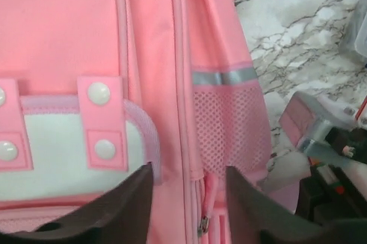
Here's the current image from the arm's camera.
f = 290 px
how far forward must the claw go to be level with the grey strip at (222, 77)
5.8 centimeters
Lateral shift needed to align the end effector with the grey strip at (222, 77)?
1.9 centimeters right
